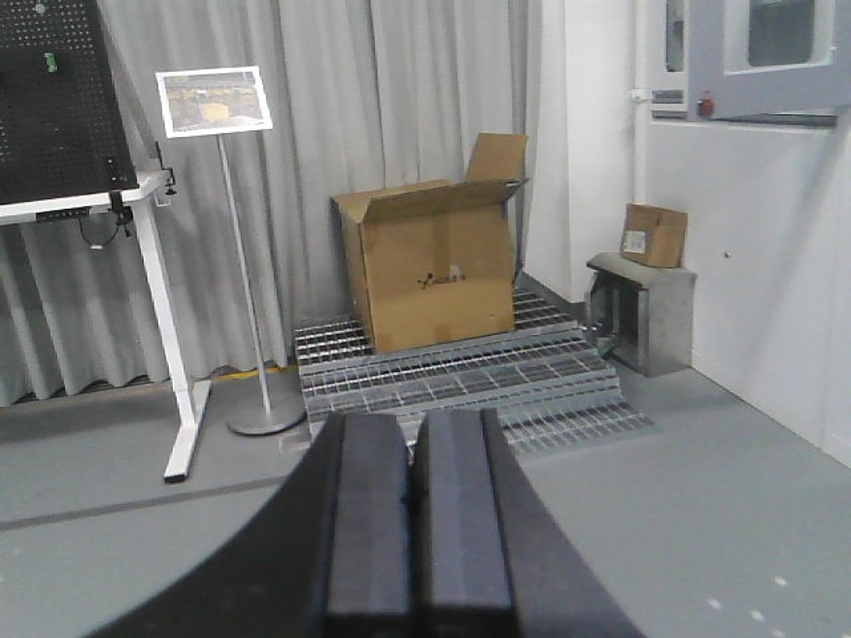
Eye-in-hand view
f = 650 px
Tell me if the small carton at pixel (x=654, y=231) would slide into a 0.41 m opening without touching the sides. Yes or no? Yes
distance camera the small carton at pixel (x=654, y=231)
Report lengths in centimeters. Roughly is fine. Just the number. 228
